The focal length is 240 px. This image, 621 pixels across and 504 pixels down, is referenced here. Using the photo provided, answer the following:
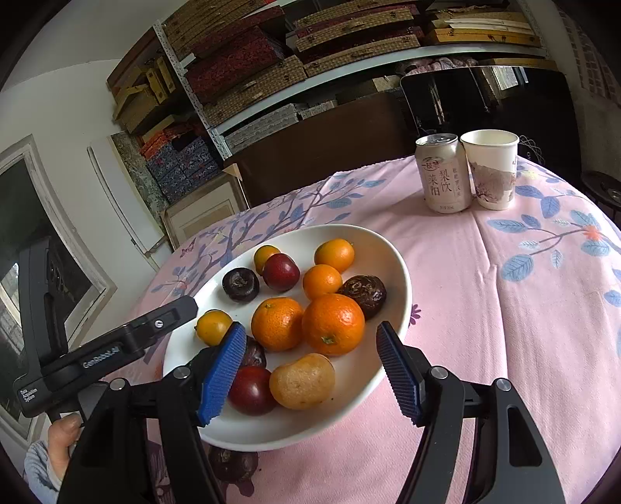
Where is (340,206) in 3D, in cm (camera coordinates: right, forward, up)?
(4.5, 38.1, 9.5)

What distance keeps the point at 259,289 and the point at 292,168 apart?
918 mm

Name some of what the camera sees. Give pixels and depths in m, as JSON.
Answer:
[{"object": "tangerines", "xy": [333, 324], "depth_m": 0.149}, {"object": "paper cup", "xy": [493, 169], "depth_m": 0.184}, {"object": "pale yellow fruit", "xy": [303, 381], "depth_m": 0.126}, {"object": "drink can", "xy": [443, 173], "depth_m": 0.224}, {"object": "red plum", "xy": [251, 390], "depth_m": 0.137}]

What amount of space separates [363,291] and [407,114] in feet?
3.187

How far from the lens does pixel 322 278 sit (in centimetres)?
20.6

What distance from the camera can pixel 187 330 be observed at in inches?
9.80

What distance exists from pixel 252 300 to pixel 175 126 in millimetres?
1592

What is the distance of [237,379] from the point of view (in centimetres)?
14.2

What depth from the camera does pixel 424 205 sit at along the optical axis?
0.290 meters

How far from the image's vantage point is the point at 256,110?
926mm

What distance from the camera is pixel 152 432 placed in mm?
169

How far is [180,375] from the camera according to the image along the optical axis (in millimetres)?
70

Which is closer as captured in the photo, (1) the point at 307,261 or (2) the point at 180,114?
(1) the point at 307,261

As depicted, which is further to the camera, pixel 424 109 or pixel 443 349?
pixel 424 109

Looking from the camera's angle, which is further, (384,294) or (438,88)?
(438,88)

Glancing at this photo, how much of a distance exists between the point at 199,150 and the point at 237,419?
1392 mm

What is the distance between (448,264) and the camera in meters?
0.198

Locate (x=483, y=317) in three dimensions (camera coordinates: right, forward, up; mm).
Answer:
(128, 142, -40)
